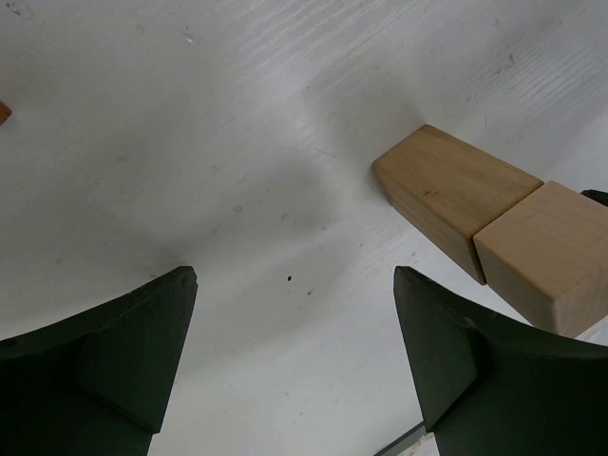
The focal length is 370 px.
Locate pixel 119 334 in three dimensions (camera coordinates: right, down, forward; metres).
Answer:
(-0.046, 0.025, 0.091)

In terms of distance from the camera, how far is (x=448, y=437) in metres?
0.10

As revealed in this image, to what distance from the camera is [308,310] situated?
193 mm

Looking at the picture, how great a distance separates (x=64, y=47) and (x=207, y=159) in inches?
1.98

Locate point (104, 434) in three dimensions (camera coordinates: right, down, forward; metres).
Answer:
(-0.047, 0.046, 0.084)

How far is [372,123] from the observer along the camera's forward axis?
0.482ft

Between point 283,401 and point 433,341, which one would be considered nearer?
point 433,341

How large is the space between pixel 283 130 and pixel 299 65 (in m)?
0.02

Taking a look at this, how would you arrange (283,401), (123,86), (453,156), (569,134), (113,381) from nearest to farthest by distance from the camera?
1. (113,381)
2. (123,86)
3. (453,156)
4. (569,134)
5. (283,401)

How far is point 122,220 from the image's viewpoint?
132 millimetres

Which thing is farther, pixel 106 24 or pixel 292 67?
pixel 292 67

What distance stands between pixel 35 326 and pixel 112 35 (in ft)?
0.36

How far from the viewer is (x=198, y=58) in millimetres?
113

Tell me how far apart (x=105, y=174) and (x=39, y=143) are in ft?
0.06

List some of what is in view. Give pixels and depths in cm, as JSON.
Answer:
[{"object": "wooden blocks", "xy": [446, 189], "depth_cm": 12.3}]

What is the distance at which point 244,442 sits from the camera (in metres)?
0.24

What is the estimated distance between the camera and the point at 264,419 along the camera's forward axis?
234 mm

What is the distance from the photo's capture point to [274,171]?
143 millimetres
